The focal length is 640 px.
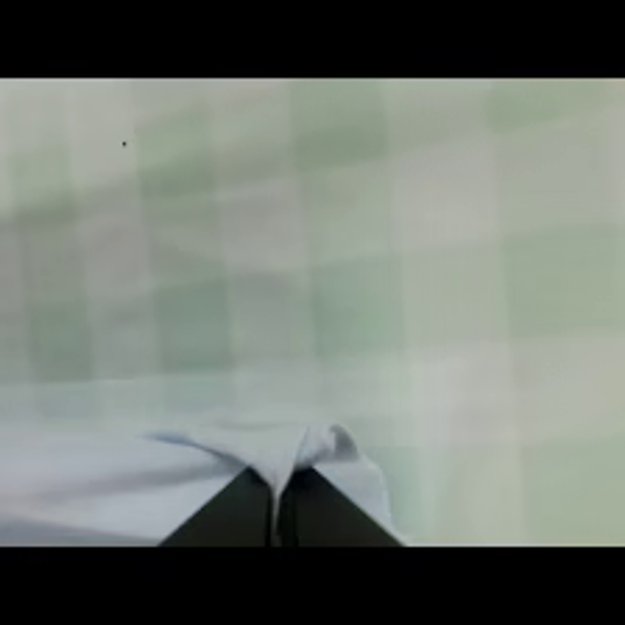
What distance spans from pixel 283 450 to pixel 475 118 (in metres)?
0.15

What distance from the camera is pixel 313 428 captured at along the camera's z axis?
0.27m

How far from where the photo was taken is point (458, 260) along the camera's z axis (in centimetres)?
24.6

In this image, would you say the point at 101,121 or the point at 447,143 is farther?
the point at 101,121

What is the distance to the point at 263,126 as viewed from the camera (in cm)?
26.9

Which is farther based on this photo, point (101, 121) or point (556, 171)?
point (101, 121)

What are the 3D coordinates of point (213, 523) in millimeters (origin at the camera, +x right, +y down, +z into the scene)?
(-13, 39, 141)

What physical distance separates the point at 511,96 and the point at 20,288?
0.786 ft

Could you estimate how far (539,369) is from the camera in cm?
23.8

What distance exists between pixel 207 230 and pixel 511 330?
0.13m

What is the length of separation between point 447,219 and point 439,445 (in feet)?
0.29

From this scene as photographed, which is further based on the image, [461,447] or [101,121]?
[101,121]

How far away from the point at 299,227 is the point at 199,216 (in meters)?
0.05

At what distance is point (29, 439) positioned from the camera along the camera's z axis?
32.9 cm

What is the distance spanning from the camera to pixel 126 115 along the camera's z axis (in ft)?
0.96

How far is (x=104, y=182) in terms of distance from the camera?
0.30 metres

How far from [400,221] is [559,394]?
0.290 feet

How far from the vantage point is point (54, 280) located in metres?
0.32

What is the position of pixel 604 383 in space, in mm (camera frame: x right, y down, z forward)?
(119, 13, 230)

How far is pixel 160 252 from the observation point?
29.2cm

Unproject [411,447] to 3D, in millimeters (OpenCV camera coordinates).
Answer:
(57, 40, 258)
